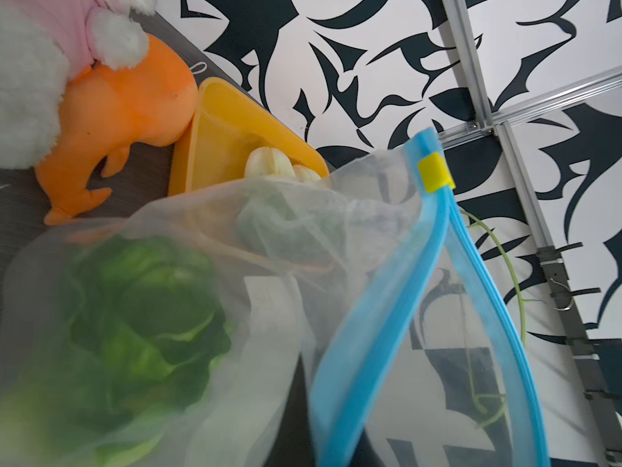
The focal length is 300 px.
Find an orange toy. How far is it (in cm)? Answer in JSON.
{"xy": [127, 107], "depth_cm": 32.2}
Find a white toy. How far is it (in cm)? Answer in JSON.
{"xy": [16, 3], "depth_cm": 24.3}
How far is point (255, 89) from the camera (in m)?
0.660
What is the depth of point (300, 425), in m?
0.064
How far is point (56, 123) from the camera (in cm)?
23.2
